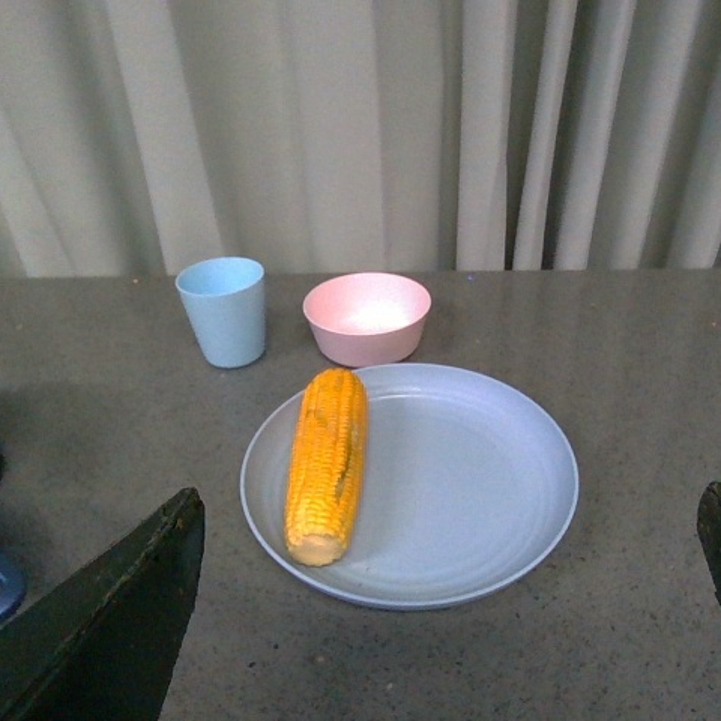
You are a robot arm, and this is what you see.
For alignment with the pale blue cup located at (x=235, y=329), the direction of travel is left.
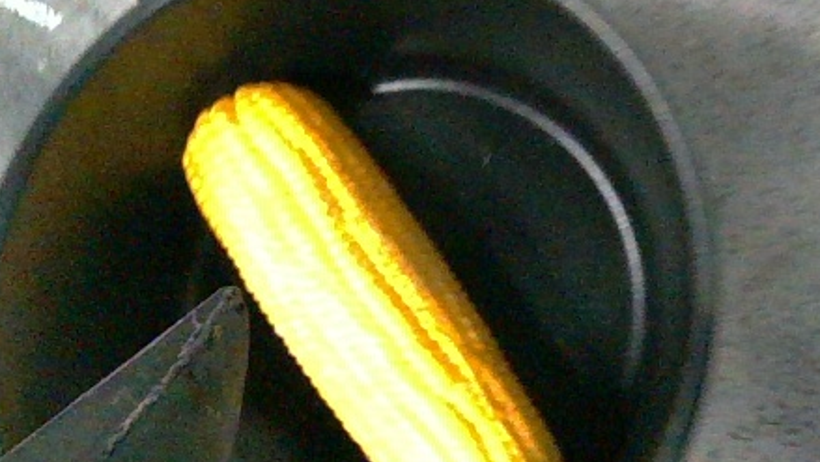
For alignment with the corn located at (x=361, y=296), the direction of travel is left.
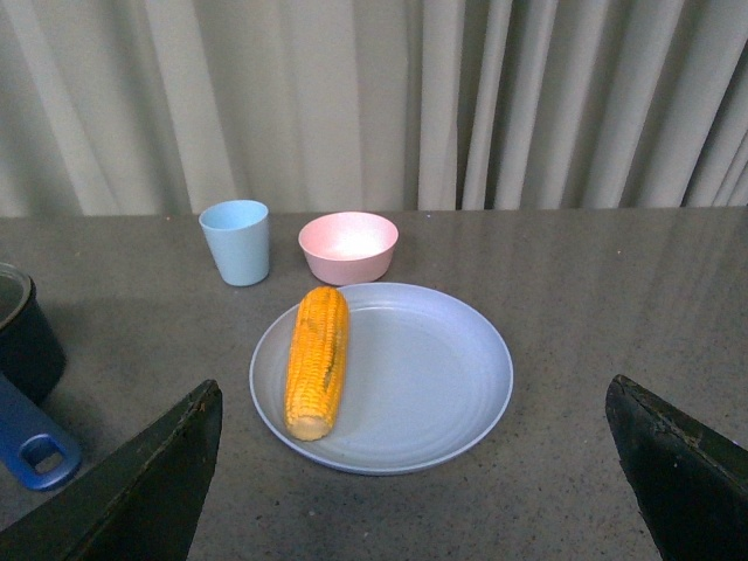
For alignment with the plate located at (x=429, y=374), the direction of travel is right.
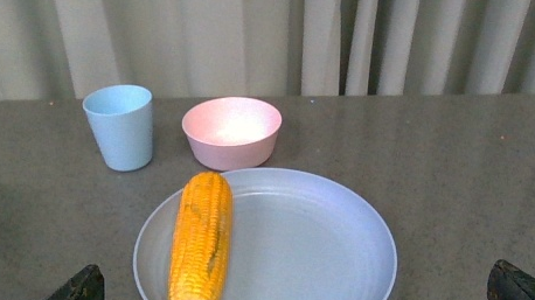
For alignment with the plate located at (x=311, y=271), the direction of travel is right.
